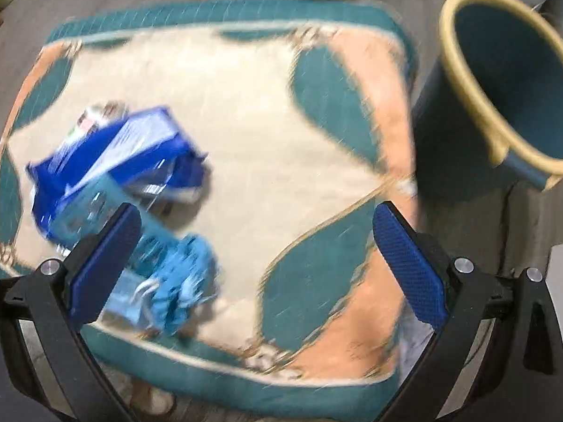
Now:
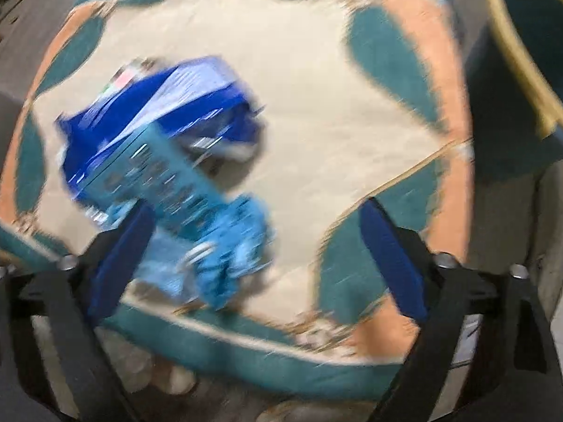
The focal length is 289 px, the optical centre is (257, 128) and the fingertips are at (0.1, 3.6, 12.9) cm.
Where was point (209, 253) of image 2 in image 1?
[159, 286]
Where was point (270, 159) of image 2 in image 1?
[215, 201]
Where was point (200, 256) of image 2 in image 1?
[152, 288]
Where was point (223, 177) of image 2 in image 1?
[174, 217]
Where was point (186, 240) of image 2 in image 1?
[141, 275]
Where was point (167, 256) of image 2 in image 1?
[126, 288]
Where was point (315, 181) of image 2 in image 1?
[256, 221]
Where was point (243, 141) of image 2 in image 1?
[189, 186]
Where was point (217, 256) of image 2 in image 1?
[167, 289]
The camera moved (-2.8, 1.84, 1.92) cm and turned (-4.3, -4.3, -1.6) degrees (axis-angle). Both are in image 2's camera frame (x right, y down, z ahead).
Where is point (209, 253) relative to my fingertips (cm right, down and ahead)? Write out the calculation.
Match in image 1: (159, 286)
Lens distortion: too large to triangulate
Estimated depth: about 16.8 cm
Right of the camera: about -3.0 cm
Down from the camera: about 7.9 cm
Offset = (right, down, depth) - fingertips = (-3.0, 7.9, 16.8) - (0.1, 3.6, 12.9) = (-3.1, 4.3, 3.9) cm
If I closed now, would that point be between the fingertips? no
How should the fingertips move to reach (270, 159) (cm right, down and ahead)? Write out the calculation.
Match in image 1: (215, 201)
Lens distortion: small
Without the rotation = (215, 201) rotated by (4.3, 4.3, 1.6) degrees = (236, 177)
Parallax in x = 236 - 270 = -34 px
Pixels from centre = 236 - 257 = -21 px
Depth = (focal length * move right - pixels from centre * move ahead) / parallax = (289 * (-2.8) - (-21) * 1.92) / (-34) = (-809.2 - (-40.32)) / (-34) = -768.88 / (-34) = 22.6 cm
Right of the camera = (x - centre x) * depth / focal length = (270 - 257) * 22.6 / 289 = 1.0 cm
Down from the camera = (y - centre y) * depth / focal length = (159 - 128) * 22.6 / 289 = 2.4 cm
Offset = (right, down, depth) - fingertips = (1.0, 2.4, 22.6) - (0.1, 3.6, 12.9) = (0.9, -1.2, 9.7) cm
If I closed now, would that point be between the fingertips? no
